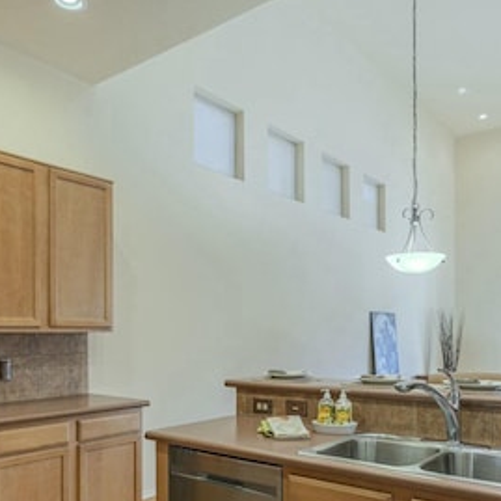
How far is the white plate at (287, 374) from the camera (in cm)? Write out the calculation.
Edges: (266, 373), (308, 376)
Actual size ≈ 23.7 cm
Size in the image = √((308 - 266)² + (376 - 373)²) = 42 px
Focal length ≈ 540 px
Distance from the camera = focal length × actual size / size in the image = 540 × 23.7 / 42 = 304.7 cm
